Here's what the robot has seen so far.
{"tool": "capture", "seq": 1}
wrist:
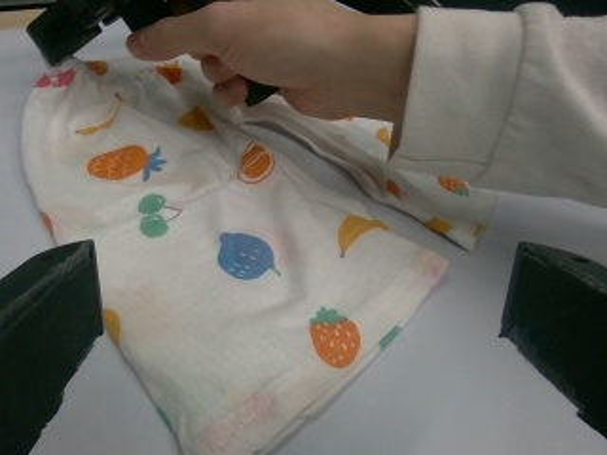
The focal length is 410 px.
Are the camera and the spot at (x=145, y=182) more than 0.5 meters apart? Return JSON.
{"value": false}

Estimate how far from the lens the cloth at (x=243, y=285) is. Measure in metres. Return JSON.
{"value_m": 0.190}

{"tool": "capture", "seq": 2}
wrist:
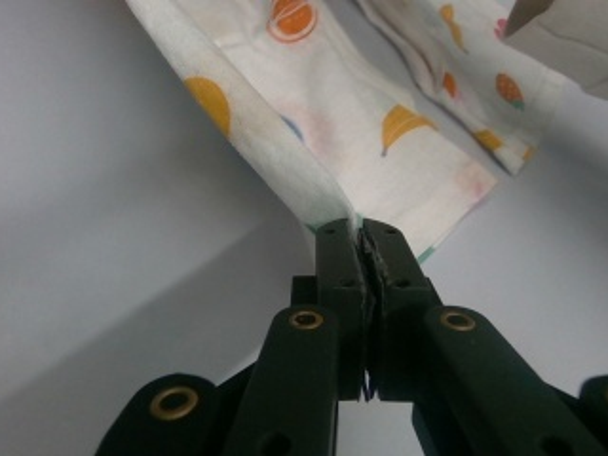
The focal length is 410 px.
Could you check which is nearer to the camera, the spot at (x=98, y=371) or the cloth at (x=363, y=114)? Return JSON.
{"value": "spot at (x=98, y=371)"}

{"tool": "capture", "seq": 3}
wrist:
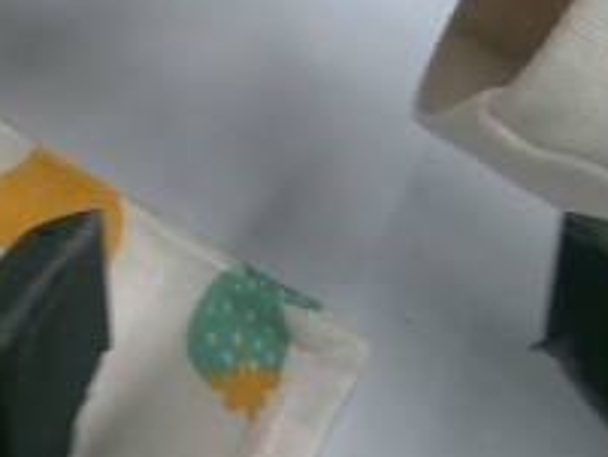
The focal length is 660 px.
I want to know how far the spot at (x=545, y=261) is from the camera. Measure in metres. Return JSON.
{"value_m": 0.217}

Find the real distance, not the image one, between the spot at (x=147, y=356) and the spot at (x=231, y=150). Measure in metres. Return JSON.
{"value_m": 0.062}

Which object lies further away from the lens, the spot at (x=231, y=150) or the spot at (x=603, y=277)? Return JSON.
{"value": "spot at (x=231, y=150)"}

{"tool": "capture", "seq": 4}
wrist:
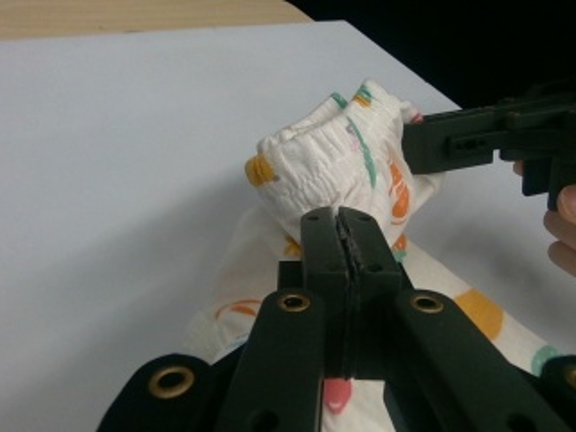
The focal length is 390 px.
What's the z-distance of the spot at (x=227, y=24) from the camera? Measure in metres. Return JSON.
{"value_m": 0.402}

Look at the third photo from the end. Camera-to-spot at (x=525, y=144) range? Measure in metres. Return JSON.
{"value_m": 0.220}

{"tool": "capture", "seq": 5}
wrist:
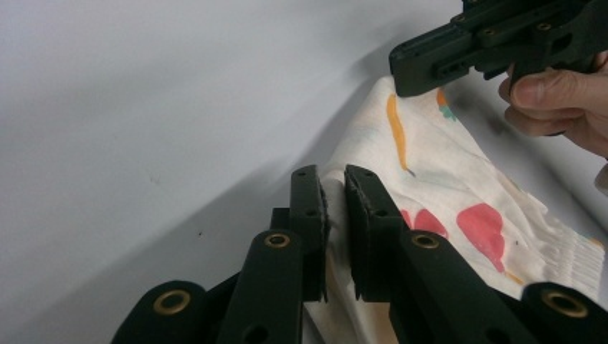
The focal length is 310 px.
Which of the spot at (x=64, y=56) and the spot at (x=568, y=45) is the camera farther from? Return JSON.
{"value": "spot at (x=568, y=45)"}

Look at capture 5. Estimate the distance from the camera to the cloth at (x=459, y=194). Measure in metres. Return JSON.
{"value_m": 0.150}

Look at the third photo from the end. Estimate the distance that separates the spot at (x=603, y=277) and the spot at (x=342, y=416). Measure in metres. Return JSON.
{"value_m": 0.079}

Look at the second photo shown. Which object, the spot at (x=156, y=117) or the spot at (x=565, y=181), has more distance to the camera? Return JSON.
{"value": "spot at (x=565, y=181)"}

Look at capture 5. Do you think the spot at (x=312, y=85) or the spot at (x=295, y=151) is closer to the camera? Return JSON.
{"value": "spot at (x=295, y=151)"}

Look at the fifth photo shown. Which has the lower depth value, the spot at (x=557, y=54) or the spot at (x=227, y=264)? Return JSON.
{"value": "spot at (x=227, y=264)"}

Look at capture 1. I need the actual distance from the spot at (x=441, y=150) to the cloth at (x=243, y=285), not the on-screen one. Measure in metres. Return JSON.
{"value_m": 0.121}

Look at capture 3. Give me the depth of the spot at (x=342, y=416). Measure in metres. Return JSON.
{"value_m": 0.154}

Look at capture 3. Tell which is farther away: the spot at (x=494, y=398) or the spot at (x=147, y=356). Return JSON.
{"value": "spot at (x=494, y=398)"}

